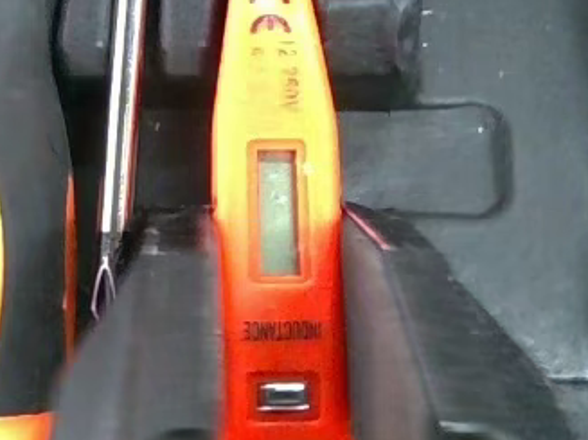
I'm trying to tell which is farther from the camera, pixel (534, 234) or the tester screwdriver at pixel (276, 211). pixel (534, 234)
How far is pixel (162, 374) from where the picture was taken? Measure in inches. ~2.5 in
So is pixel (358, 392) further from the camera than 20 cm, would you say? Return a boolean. false
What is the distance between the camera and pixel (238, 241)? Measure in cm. ~8.9 cm
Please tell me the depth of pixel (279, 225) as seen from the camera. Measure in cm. ~9.0 cm
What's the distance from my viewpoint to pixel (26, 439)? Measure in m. ~0.091 m
